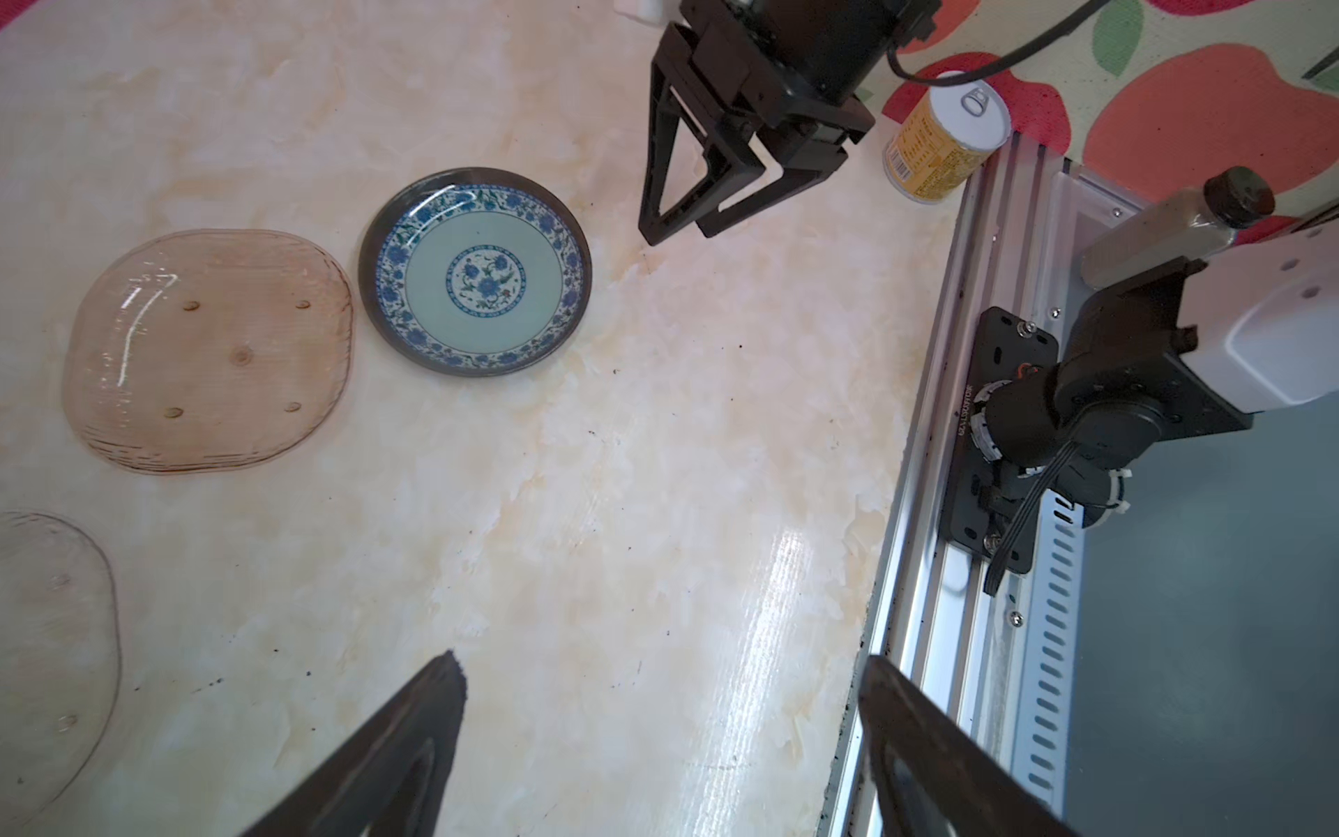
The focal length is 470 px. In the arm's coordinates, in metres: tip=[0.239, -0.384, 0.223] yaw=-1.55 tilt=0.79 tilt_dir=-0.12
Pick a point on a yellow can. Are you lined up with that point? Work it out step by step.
Yellow can: pixel (942, 138)
Going straight down, the gripper lands at: (606, 610)
Gap right in the image ≈ 0.260 m
Gap up in the image ≈ 0.331 m
Image right, in the arm's axes = (cos(yaw), sin(yaw)) = (cos(-1.55), sin(-1.55)) = (0.021, -1.000)
Image up, in the arm's axes = (-sin(yaw), cos(yaw)) = (1.000, 0.021)
Move = gap right × image right + gap up × image up = 0.260 × (0.021, -1.000) + 0.331 × (1.000, 0.021) = (0.336, -0.253) m
New position = tip + move = (0.239, -0.384) + (0.336, -0.253) = (0.575, -0.637) m
Distance to move = √(0.336² + (-0.253)²) = 0.421 m
Lined up (within 0.02 m)? 0.421 ≥ 0.02, so no
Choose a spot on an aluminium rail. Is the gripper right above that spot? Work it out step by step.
Aluminium rail: pixel (935, 434)
Going straight down, the gripper lands at: (606, 610)
Gap right in the image ≈ 0.255 m
Gap up in the image ≈ 0.115 m
Image right, in the arm's axes = (cos(yaw), sin(yaw)) = (cos(-1.55), sin(-1.55)) = (0.021, -1.000)
Image up, in the arm's axes = (-sin(yaw), cos(yaw)) = (1.000, 0.021)
Move = gap right × image right + gap up × image up = 0.255 × (0.021, -1.000) + 0.115 × (1.000, 0.021) = (0.120, -0.253) m
New position = tip + move = (0.239, -0.384) + (0.120, -0.253) = (0.359, -0.637) m
Distance to move = √(0.120² + (-0.253)²) = 0.280 m
Lined up (within 0.02 m)? 0.280 ≥ 0.02, so no
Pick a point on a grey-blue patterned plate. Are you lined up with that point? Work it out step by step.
Grey-blue patterned plate: pixel (475, 273)
Going straight down, the gripper lands at: (606, 610)
Gap right in the image ≈ -0.099 m
Gap up in the image ≈ 0.212 m
Image right, in the arm's axes = (cos(yaw), sin(yaw)) = (cos(-1.55), sin(-1.55)) = (0.021, -1.000)
Image up, in the arm's axes = (-sin(yaw), cos(yaw)) = (1.000, 0.021)
Move = gap right × image right + gap up × image up = -0.099 × (0.021, -1.000) + 0.212 × (1.000, 0.021) = (0.210, 0.103) m
New position = tip + move = (0.239, -0.384) + (0.210, 0.103) = (0.449, -0.281) m
Distance to move = √(0.210² + 0.103²) = 0.234 m
Lined up (within 0.02 m)? 0.234 ≥ 0.02, so no
